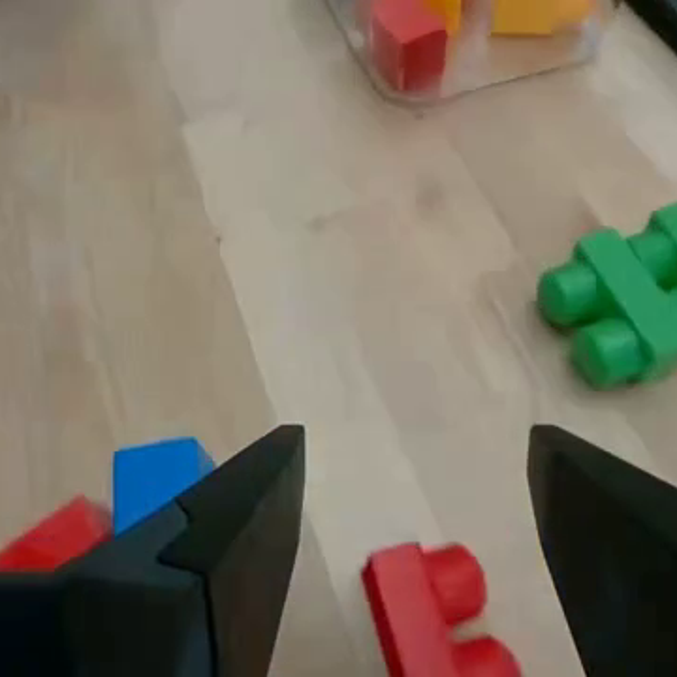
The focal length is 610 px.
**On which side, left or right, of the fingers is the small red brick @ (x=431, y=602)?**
right

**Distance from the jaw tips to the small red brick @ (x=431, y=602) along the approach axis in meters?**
0.063

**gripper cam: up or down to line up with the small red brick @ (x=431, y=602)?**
down

